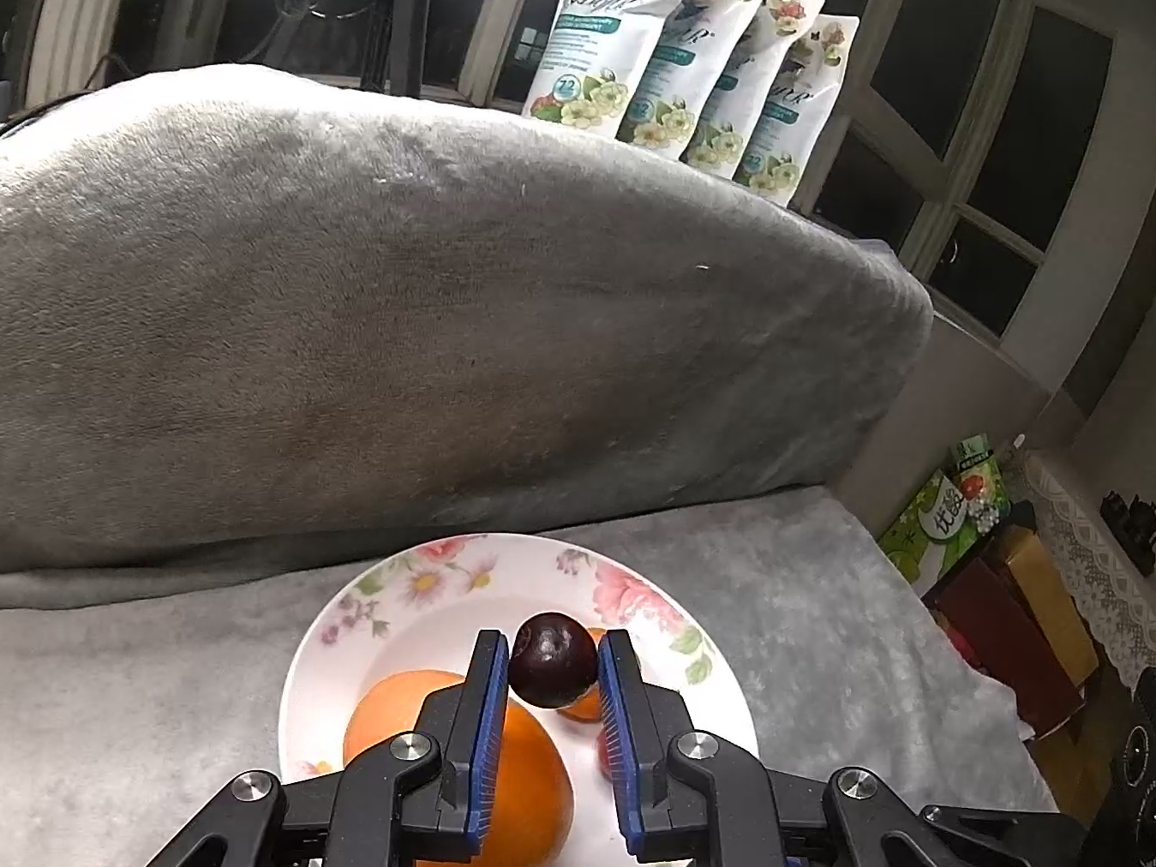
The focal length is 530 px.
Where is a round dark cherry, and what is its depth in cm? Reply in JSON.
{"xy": [554, 659], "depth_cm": 11.6}
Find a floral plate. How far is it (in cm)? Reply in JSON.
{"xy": [479, 571], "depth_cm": 22.3}
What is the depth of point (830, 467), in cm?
38.8
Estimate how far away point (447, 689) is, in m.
0.096
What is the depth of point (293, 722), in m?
0.148
